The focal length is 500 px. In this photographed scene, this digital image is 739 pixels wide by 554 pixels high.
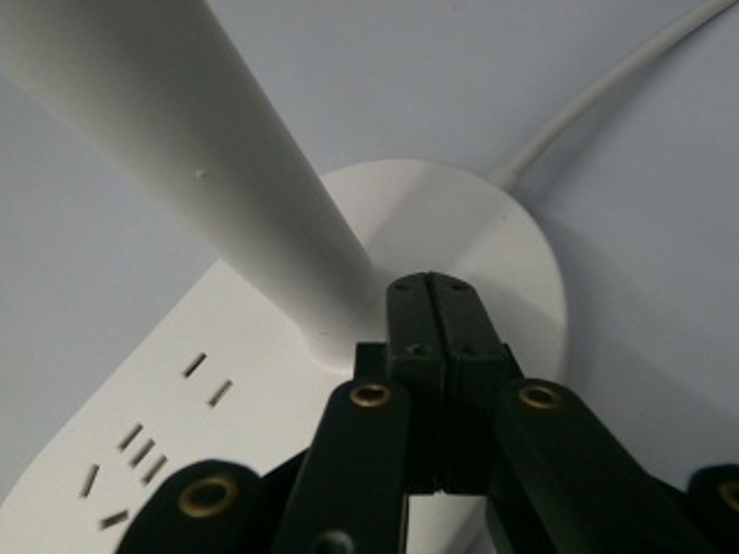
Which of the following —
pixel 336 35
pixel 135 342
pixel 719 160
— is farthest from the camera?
pixel 336 35

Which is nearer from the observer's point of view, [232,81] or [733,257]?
[232,81]

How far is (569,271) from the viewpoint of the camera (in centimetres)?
14.8

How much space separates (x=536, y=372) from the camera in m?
0.108

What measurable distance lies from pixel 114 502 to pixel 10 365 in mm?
115

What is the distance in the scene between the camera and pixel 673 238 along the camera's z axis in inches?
5.58

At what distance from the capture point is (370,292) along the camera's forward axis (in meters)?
0.094

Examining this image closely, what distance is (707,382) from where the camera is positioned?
12.3 centimetres

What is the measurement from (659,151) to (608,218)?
0.029 m

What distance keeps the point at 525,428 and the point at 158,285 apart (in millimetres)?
171

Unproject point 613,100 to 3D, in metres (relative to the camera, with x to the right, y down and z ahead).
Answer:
(0.083, -0.060, 0.170)

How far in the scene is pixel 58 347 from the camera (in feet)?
0.654

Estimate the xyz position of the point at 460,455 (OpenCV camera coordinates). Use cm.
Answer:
(1.3, 2.6, 7.3)

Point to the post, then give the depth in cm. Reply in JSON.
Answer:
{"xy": [176, 128], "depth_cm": 6.0}

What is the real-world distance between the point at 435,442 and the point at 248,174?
0.153 feet

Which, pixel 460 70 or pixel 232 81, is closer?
pixel 232 81

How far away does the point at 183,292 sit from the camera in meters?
0.191

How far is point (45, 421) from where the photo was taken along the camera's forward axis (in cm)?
18.4
